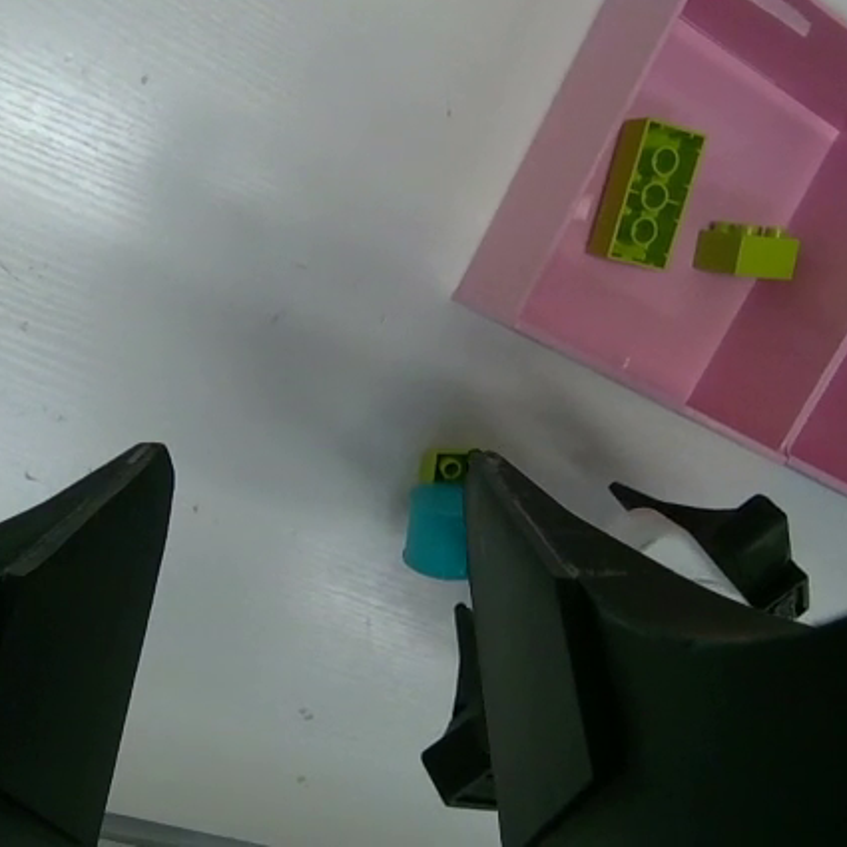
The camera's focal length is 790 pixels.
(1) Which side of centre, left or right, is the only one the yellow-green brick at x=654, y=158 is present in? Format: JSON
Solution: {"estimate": "right"}
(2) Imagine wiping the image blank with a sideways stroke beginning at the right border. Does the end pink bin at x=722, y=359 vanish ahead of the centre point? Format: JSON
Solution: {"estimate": "yes"}
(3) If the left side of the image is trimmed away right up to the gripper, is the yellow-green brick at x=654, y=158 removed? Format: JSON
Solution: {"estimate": "no"}
